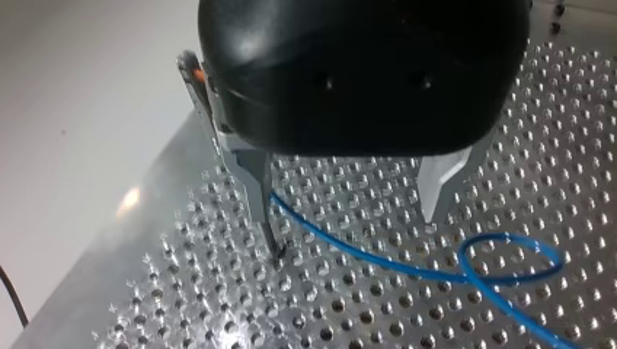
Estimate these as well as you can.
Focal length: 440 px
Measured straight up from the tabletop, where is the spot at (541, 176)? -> It's 0 mm up.
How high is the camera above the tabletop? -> It's 290 mm up.
